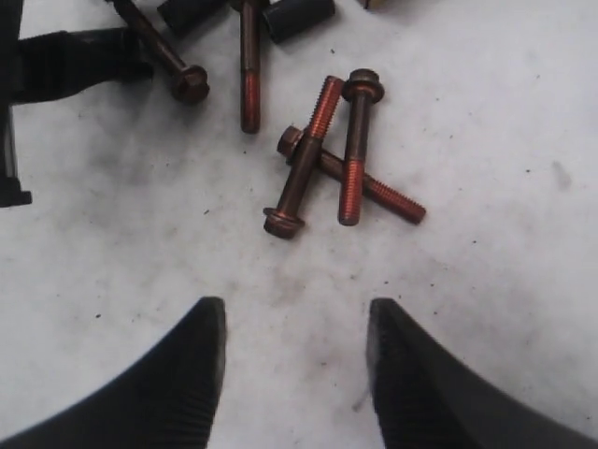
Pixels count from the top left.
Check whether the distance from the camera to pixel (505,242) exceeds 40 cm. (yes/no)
No
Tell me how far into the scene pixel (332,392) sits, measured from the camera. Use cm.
The camera is 20.0 cm from pixel (332,392).
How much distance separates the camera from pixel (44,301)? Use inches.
The camera is 8.6 in from pixel (44,301).
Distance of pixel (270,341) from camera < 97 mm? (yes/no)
No
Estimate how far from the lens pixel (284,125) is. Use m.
0.226 m.
